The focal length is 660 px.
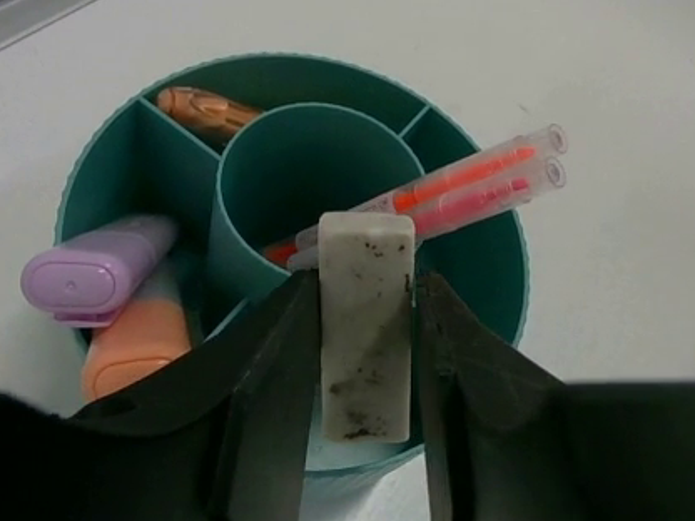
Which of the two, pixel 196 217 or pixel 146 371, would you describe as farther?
pixel 196 217

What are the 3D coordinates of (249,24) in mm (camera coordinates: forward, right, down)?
(372, -56, -136)

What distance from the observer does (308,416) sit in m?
0.131

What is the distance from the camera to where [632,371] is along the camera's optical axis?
1.050 ft

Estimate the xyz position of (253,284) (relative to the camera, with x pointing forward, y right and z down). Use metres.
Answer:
(0.183, -0.026, 0.006)

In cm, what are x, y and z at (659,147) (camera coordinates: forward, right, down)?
(40.1, 19.9, -7.2)

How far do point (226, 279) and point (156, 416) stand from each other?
0.122 metres

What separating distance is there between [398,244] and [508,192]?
4.2 centimetres

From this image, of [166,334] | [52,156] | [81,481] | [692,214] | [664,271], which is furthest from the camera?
[692,214]

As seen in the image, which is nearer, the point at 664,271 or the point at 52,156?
the point at 52,156

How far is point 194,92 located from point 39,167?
0.117m

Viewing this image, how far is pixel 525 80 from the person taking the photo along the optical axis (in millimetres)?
402

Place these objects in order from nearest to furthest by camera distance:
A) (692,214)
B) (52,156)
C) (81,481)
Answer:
(81,481) < (52,156) < (692,214)

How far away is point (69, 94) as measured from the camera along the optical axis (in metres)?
0.324

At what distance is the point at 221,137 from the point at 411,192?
0.081 m

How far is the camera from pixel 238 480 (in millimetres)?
76

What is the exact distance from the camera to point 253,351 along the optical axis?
0.098m

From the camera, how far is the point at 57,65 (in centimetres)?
33.0

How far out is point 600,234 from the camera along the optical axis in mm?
357

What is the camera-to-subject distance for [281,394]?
10.3cm

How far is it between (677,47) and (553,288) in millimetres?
254

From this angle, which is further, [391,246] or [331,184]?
[331,184]

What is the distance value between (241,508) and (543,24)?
430 millimetres
